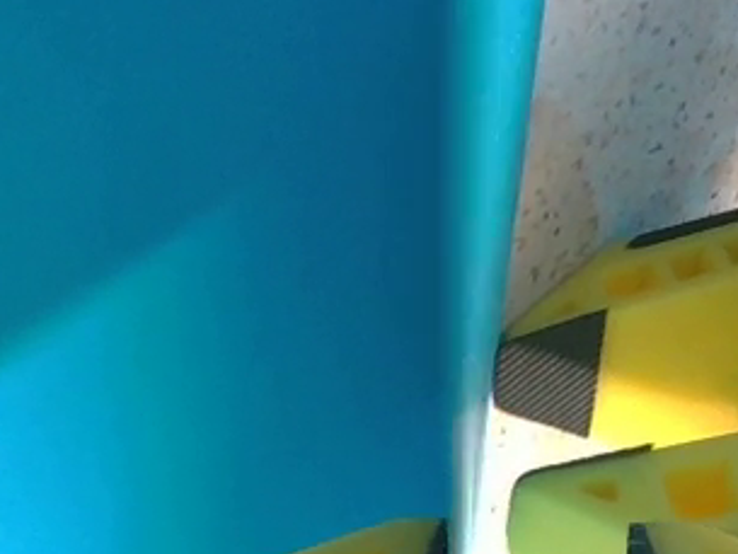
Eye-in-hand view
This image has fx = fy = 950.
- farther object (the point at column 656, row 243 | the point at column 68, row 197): point at column 656, row 243
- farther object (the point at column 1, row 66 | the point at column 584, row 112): point at column 584, row 112
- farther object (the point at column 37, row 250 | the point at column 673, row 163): point at column 673, row 163
